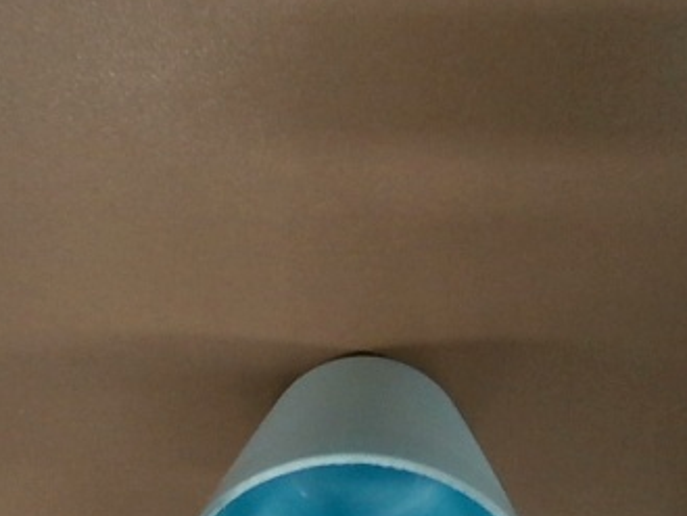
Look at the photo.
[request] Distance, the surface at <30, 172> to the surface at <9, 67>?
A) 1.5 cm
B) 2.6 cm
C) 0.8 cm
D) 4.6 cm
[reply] B)
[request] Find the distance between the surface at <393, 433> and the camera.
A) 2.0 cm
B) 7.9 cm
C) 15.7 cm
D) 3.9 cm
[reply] C)
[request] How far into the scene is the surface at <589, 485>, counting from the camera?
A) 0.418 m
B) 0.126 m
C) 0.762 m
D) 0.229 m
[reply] D)
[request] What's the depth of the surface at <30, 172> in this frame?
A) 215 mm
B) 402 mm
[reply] A)
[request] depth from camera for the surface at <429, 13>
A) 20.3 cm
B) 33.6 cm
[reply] A)
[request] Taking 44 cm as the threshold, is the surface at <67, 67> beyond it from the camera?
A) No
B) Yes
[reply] A)
